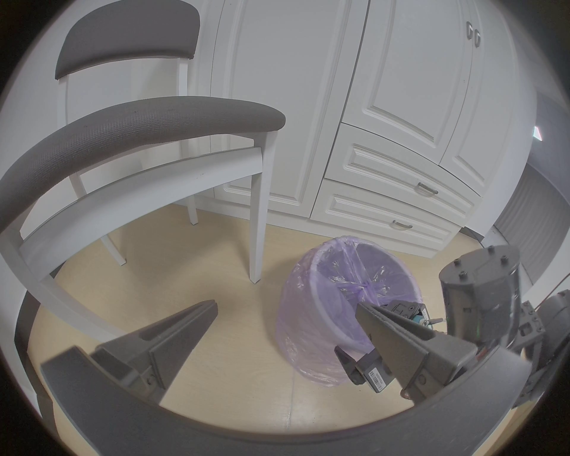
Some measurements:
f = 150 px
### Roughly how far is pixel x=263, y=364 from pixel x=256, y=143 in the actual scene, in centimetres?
~45.9 cm.

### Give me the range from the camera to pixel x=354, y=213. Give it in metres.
~0.570 m.

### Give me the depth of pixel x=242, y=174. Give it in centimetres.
~20.3 cm.

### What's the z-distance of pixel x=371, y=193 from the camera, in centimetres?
~50.2 cm.

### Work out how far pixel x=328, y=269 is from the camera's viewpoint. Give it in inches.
~11.2 in.

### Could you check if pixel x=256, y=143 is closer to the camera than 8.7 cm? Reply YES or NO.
NO.

